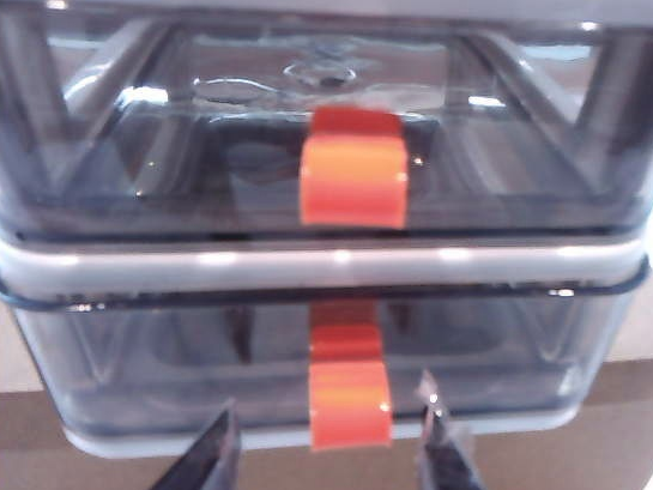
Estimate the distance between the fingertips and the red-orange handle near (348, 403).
18 mm
